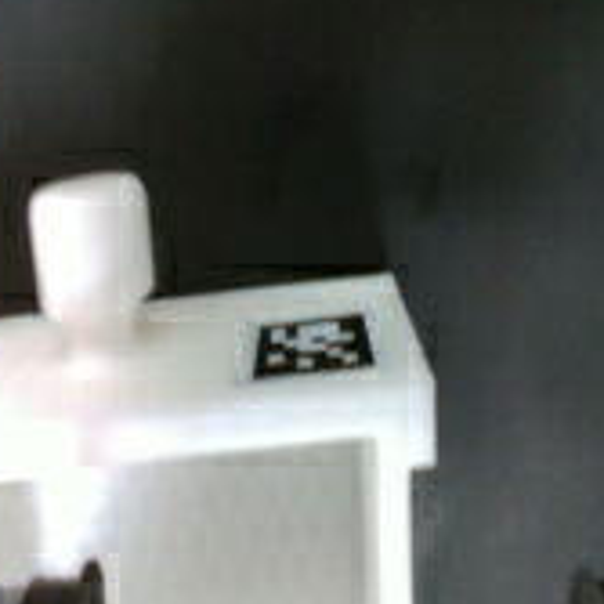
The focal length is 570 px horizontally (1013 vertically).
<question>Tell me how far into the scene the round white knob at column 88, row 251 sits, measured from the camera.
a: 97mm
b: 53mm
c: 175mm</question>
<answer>a: 97mm</answer>
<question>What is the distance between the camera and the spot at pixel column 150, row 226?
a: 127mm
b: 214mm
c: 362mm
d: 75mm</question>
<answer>a: 127mm</answer>
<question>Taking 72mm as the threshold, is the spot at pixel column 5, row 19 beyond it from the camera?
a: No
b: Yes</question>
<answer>b: Yes</answer>
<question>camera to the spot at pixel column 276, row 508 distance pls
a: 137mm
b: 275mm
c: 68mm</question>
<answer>a: 137mm</answer>
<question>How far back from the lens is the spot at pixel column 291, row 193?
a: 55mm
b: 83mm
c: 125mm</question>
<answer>c: 125mm</answer>
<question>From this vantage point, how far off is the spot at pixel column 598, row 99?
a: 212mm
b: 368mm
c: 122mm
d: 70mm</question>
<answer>c: 122mm</answer>
